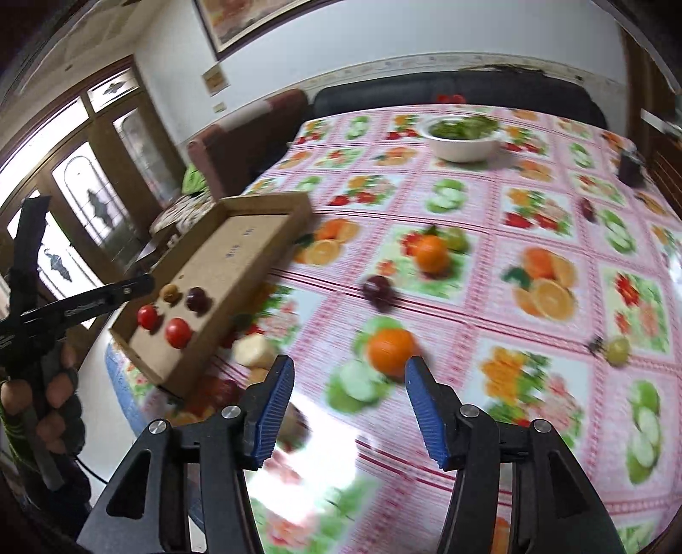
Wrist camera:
Input: What is the position of the dark plum in cm, measured from the camera along the axes x right, y forward, z up?
Output: 2.4, 21.6, 0.2
